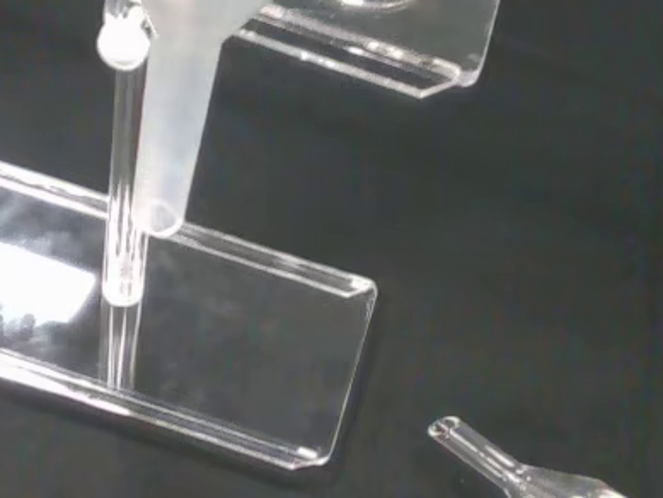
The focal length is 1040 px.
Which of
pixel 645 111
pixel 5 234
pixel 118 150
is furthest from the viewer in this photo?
pixel 645 111

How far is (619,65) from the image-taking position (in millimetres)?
611

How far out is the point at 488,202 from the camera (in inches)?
20.09

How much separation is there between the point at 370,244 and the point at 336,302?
0.04 metres

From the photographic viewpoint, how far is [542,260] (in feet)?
1.61

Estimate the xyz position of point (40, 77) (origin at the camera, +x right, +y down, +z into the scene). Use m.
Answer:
(-0.141, -0.083, 0.503)

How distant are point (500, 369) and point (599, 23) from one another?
284 millimetres

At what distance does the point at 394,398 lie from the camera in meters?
0.42

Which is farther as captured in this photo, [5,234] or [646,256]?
[646,256]

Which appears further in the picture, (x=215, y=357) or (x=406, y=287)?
(x=406, y=287)

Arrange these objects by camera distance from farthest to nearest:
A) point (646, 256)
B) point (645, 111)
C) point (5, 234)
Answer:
point (645, 111), point (646, 256), point (5, 234)

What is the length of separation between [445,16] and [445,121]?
0.27 m

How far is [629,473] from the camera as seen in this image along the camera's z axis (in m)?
0.42

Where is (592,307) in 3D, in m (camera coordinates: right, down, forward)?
(0.118, 0.027, 0.477)

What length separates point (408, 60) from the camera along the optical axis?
0.27 meters

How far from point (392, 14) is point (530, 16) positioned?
0.37 m

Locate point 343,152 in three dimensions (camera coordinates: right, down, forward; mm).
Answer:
(6, -47, 512)

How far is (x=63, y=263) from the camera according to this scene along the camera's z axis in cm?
42.9

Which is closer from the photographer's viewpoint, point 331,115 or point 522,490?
point 522,490

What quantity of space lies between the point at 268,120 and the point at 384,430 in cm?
18.2

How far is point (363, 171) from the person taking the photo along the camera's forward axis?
0.51 m

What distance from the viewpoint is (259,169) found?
491 millimetres

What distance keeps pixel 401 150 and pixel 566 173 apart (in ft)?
0.28
